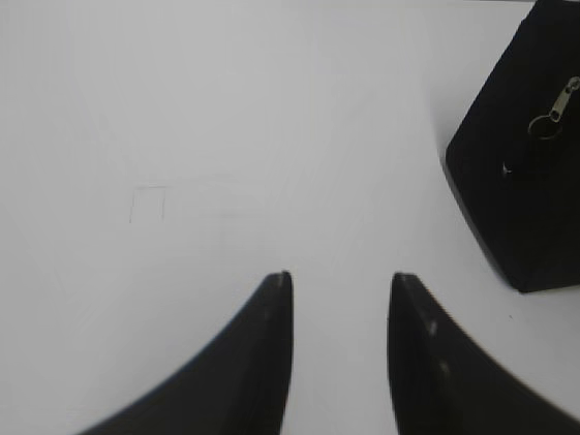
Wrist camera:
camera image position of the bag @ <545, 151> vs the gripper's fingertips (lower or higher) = higher
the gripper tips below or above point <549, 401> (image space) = above
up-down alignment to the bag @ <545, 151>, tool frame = 1.8in down
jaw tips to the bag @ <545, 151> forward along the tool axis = 10.3in
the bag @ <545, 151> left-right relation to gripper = right
